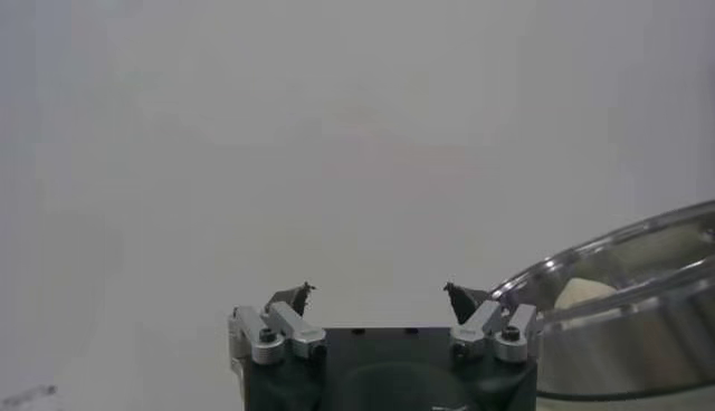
3D dist point x=660, y=208 to the steamer located at x=637, y=334 = 605mm
depth of point x=658, y=164 = 723mm
point x=660, y=208 or the steamer located at x=637, y=334 in front = the steamer located at x=637, y=334
point x=478, y=259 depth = 681mm
depth reading for point x=587, y=105 = 736mm
camera-to-point x=579, y=61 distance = 747mm
depth of point x=227, y=388 = 627mm
